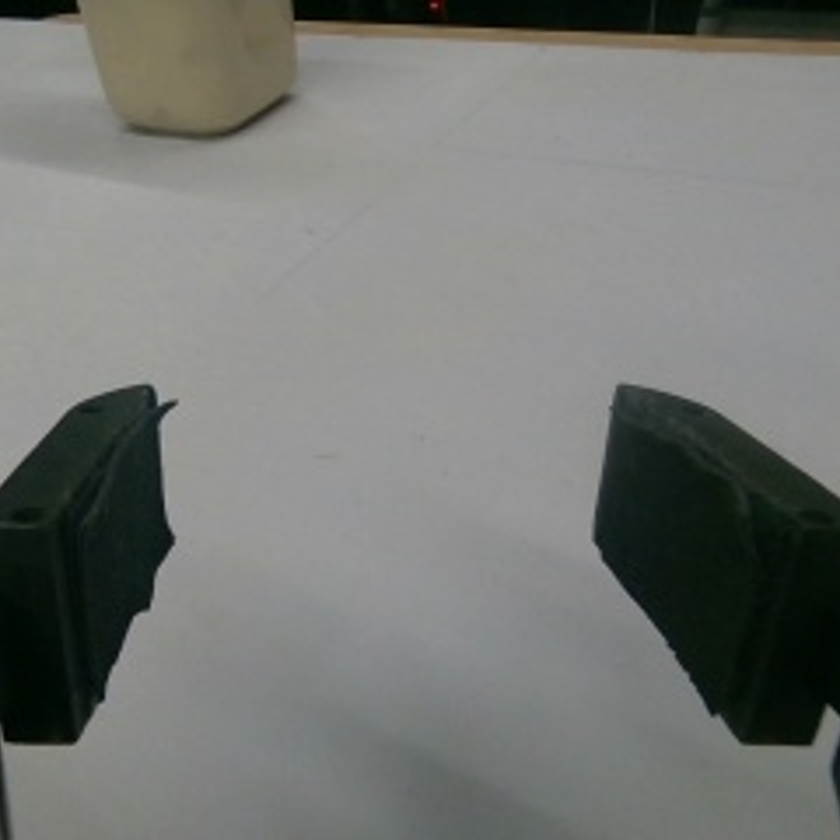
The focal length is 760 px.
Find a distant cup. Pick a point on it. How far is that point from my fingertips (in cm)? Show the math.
Where the fingertips would meet: pixel (381, 464), depth: about 11.2 cm
Distant cup: pixel (187, 61), depth: about 33.4 cm
Ahead = object depth - fingertip depth = 33.4 - 11.2 = 22.2 cm
Right of the fingertips: about -6.8 cm
Down from the fingertips: about -16.5 cm
Total distance = sqrt(ahead^2 + right^2 + down^2) = sqrt(22.2^2 + (-6.8)^2 + (-16.5)^2) = 28.5 cm
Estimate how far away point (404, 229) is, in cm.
27.4
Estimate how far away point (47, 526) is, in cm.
6.7
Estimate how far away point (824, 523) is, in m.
0.068
